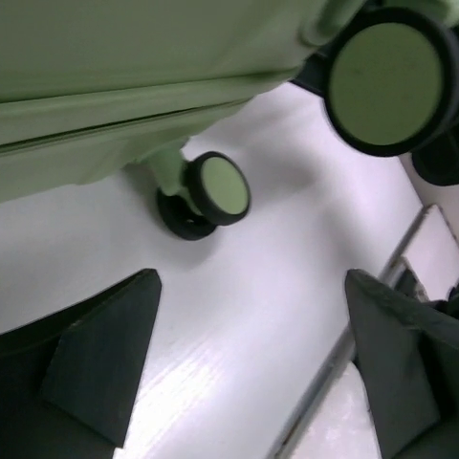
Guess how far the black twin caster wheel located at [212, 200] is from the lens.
26 centimetres

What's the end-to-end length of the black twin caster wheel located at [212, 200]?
7 centimetres

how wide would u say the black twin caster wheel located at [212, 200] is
5 centimetres

